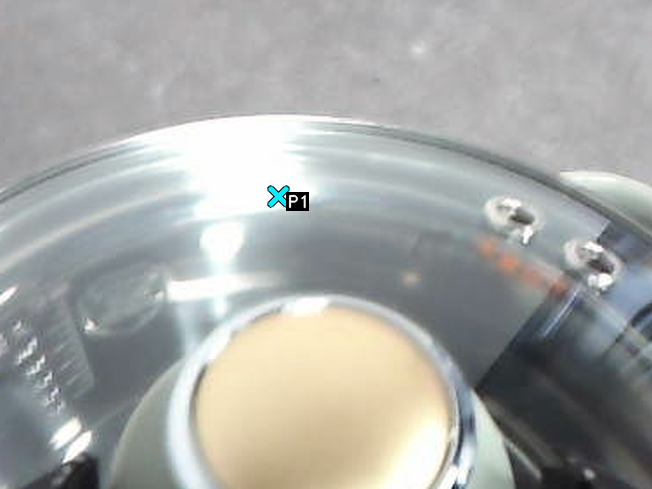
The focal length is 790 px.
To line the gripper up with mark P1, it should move 13mm to the left and 26mm up.
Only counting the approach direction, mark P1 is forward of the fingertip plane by 107mm.
